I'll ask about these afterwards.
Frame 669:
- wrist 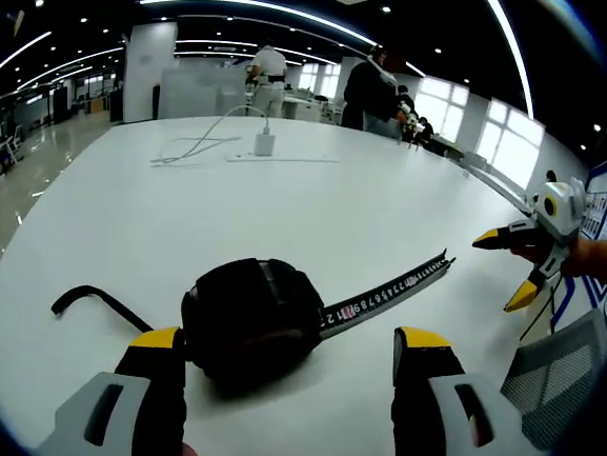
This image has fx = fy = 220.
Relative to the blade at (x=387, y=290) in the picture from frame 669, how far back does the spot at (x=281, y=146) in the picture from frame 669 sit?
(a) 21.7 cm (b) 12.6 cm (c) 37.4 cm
c
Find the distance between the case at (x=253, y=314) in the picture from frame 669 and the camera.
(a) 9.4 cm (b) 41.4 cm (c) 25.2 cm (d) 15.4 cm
a
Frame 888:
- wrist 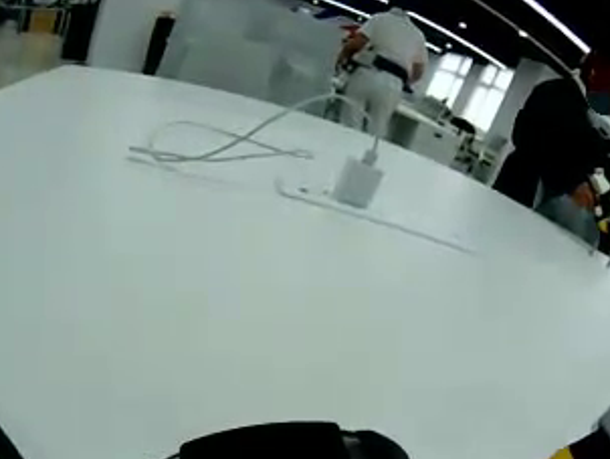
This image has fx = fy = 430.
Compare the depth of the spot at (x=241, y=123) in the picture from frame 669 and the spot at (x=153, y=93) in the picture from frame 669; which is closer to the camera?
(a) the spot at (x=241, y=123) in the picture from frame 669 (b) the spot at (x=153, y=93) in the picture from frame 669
a
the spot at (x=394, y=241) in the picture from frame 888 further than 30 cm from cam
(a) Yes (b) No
a
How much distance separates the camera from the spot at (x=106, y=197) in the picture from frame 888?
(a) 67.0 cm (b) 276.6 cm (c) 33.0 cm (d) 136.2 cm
c
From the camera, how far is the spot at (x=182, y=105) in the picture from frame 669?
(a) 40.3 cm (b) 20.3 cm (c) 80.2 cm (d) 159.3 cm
c
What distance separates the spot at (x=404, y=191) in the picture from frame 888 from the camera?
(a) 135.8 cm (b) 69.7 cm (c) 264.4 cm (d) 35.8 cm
b
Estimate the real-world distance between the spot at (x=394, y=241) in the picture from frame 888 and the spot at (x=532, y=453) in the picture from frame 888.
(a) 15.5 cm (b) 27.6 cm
b
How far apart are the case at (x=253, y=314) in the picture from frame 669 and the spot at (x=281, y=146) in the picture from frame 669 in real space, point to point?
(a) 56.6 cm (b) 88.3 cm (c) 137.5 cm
a
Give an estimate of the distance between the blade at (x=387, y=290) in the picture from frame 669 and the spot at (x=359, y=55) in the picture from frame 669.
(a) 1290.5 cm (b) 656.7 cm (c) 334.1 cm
b
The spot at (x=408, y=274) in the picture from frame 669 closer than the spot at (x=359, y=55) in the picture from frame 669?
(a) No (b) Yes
b
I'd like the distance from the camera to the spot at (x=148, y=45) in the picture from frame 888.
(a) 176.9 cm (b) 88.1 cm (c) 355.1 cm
c
